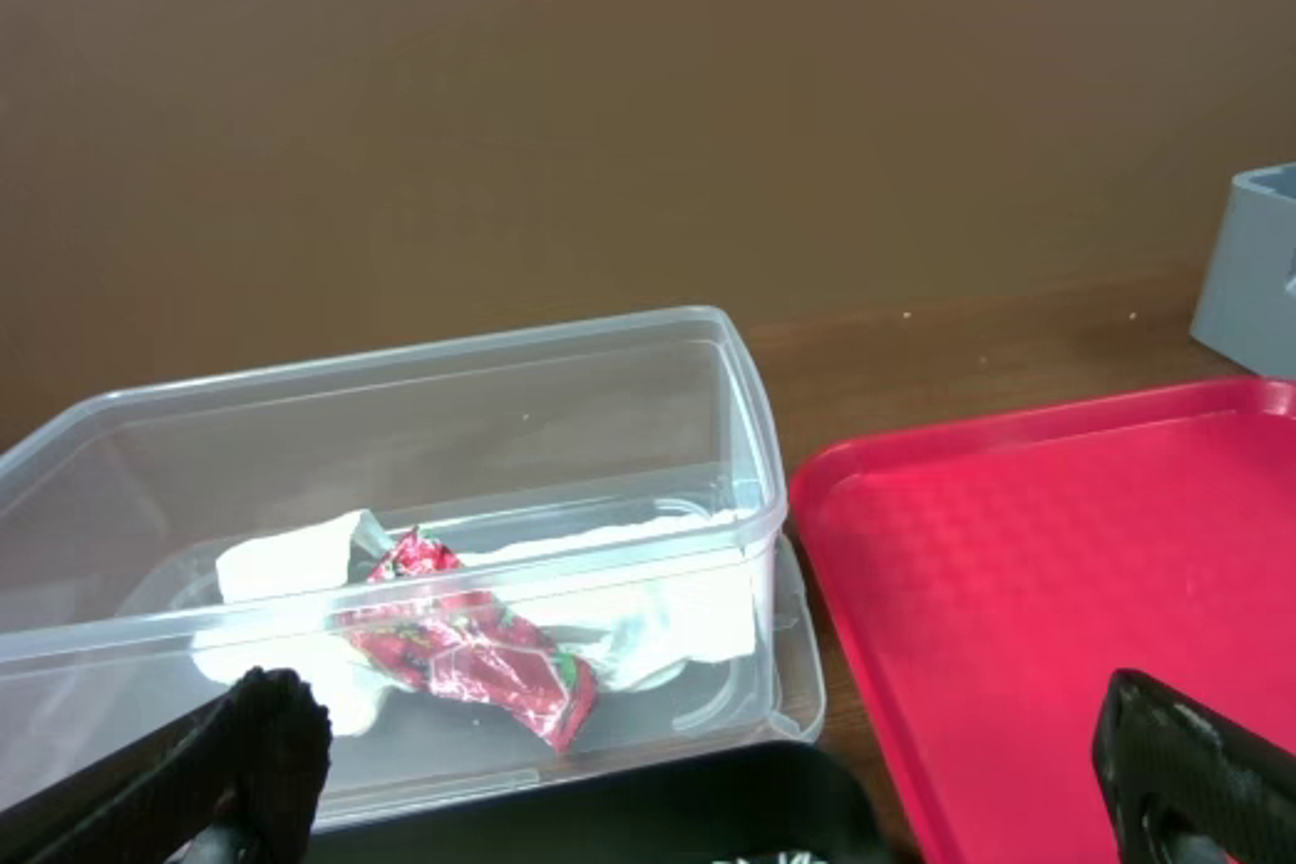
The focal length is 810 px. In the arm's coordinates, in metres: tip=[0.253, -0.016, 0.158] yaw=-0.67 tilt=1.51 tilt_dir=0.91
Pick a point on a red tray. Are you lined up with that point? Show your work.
Red tray: at (1215, 535)
Where the gripper would land if lowered straight down: below the picture
Error right in the picture ≈ 0.208 m
Error up in the picture ≈ 0.222 m
Picture right, in the arm's axes = (cos(yaw), sin(yaw)) = (cos(-0.67), sin(-0.67)) = (0.784, -0.621)
Picture up, in the arm's axes = (-sin(yaw), cos(yaw)) = (0.621, 0.784)
Move = error right × picture right + error up × picture up = 0.208 × (0.784, -0.621) + 0.222 × (0.621, 0.784) = (0.301, 0.045) m
Goal = tip + move = (0.253, -0.016) + (0.301, 0.045) = (0.554, 0.029) m
Distance to move = √(0.301² + 0.045²) = 0.304 m
Lined up (within 0.02 m)? 0.304 ≥ 0.02, so no
